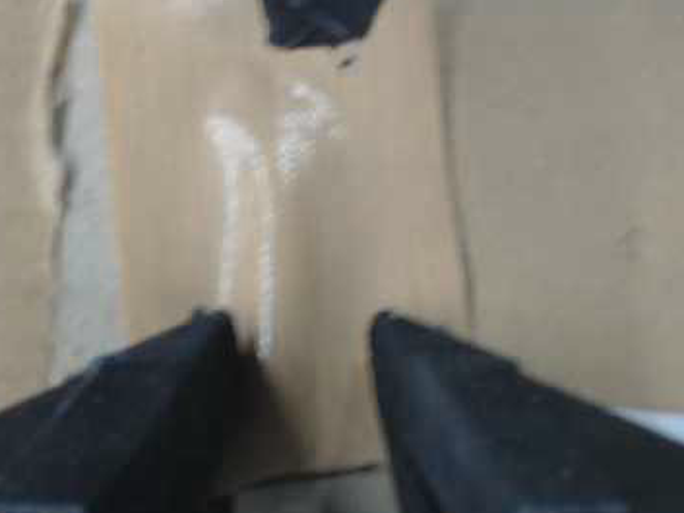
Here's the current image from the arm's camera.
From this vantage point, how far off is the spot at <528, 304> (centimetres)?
18.1 cm
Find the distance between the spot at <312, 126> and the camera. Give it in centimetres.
18.4 cm
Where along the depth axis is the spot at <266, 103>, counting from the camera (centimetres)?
18.4 cm
